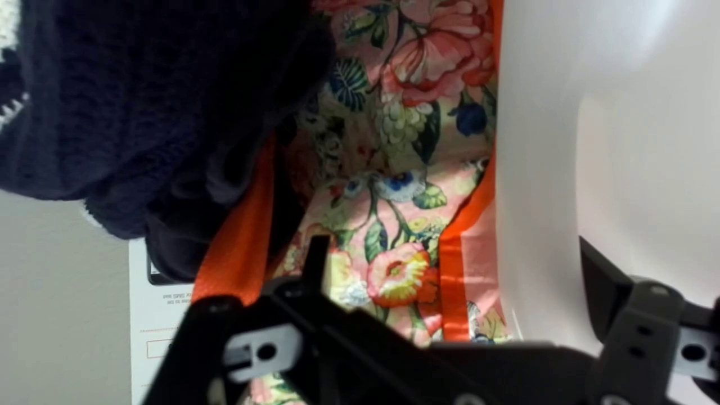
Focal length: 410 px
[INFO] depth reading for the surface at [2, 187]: 20.3cm.
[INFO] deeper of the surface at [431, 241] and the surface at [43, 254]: The surface at [43, 254].
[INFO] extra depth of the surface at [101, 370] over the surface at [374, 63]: 50.7cm.
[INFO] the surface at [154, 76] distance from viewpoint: 13.7cm.
